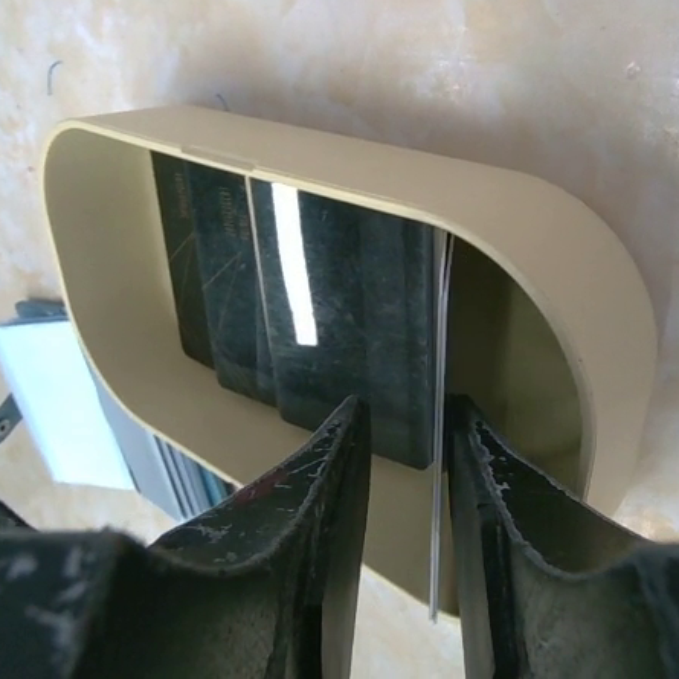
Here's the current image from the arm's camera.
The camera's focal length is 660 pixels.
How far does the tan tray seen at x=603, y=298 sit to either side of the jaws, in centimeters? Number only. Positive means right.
4
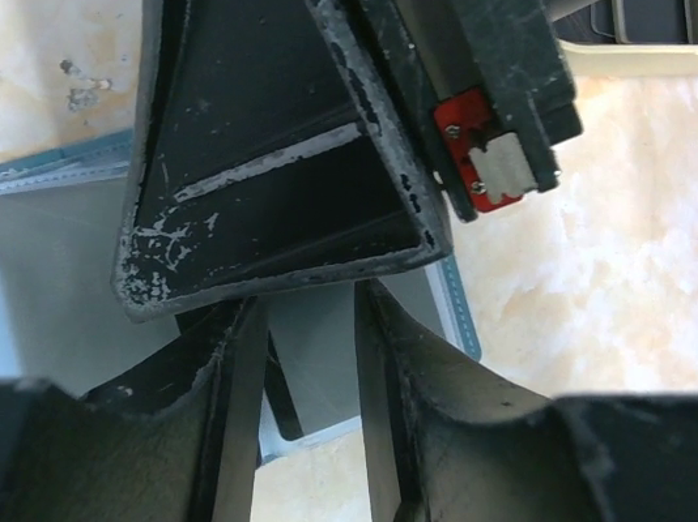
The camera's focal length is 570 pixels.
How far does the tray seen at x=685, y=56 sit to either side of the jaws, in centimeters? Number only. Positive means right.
12
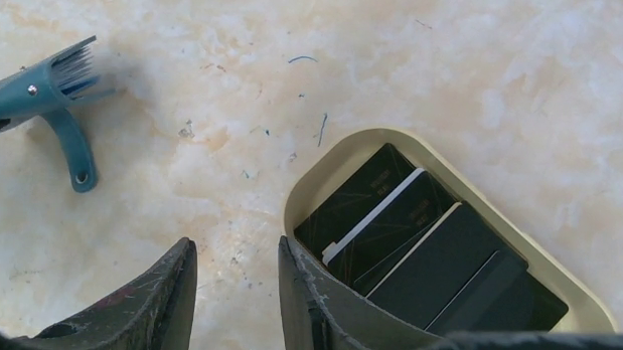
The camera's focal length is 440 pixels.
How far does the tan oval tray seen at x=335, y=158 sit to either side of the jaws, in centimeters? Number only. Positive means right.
6
